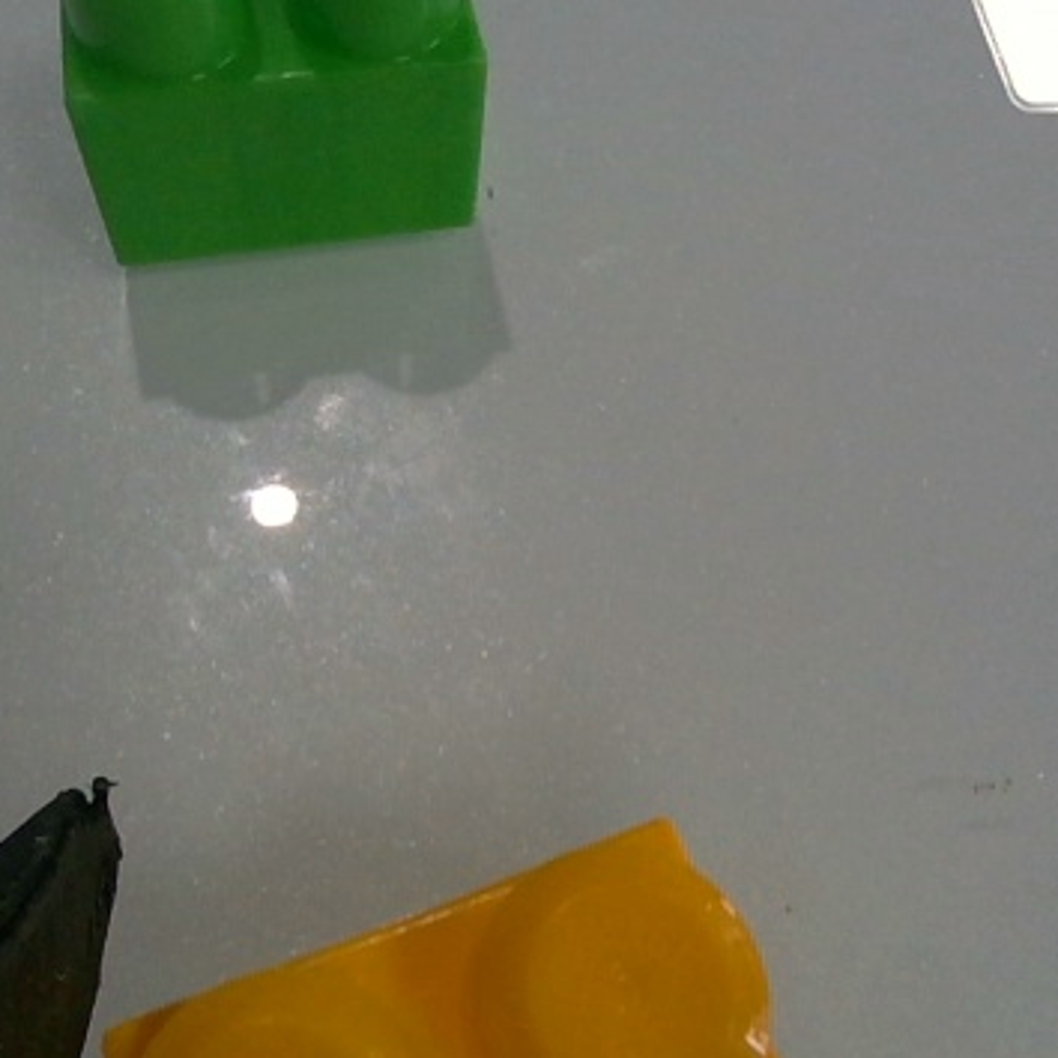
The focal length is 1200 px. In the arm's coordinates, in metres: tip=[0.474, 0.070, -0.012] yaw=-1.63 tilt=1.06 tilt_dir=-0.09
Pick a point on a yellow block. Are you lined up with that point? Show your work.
Yellow block: pixel (458, 1044)
Where the gripper would land, going straight down: (530, 838)
Offset right in the picture ≈ -0.007 m
Offset up in the picture ≈ -0.019 m
Picture right, in the arm's axes = (cos(yaw), sin(yaw)) = (cos(-1.63), sin(-1.63)) = (-0.059, -0.998)
Picture up, in the arm's axes = (-sin(yaw), cos(yaw)) = (0.998, -0.059)
Move = offset right × picture right + offset up × picture up = -0.007 × (-0.059, -0.998) + (-0.019) × (0.998, -0.059) = (-0.019, 0.008) m
New position = tip + move = (0.474, 0.070) + (-0.019, 0.008) = (0.455, 0.078) m
Length of the move = √((-0.019)² + 0.008²) = 0.021 m
Lined up (within 0.02 m)? 0.021 ≥ 0.02, so no
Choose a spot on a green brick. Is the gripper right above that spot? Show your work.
Green brick: pixel (270, 52)
Where the gripper would land, going straight down: (530, 838)
Offset right in the picture ≈ -0.036 m
Offset up in the picture ≈ 0.115 m
Picture right, in the arm's axes = (cos(yaw), sin(yaw)) = (cos(-1.63), sin(-1.63)) = (-0.059, -0.998)
Picture up, in the arm's axes = (-sin(yaw), cos(yaw)) = (0.998, -0.059)
Move = offset right × picture right + offset up × picture up = -0.036 × (-0.059, -0.998) + 0.115 × (0.998, -0.059) = (0.117, 0.029) m
New position = tip + move = (0.474, 0.070) + (0.117, 0.029) = (0.591, 0.099) m
Length of the move = √(0.117² + 0.029²) = 0.121 m
Lined up (within 0.02 m)? 0.121 ≥ 0.02, so no
